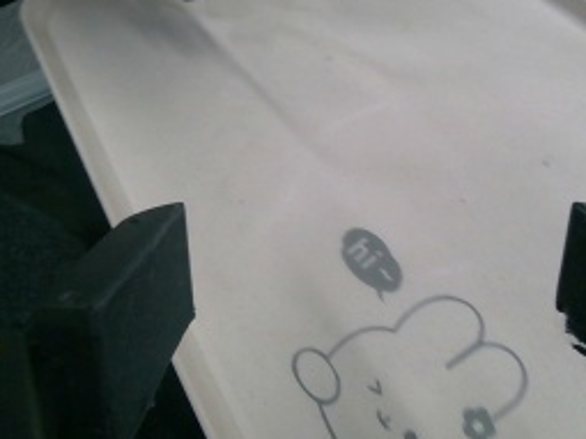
> Test: the small dark speech bubble at [366, 256] width greater than 41 millimeters?
no
> How long is the small dark speech bubble at [366, 256] from one end to the other?
~30 millimeters
> What distance is there between the tray at [375, 127] and the small dark speech bubble at [366, 256]?
~69 millimeters
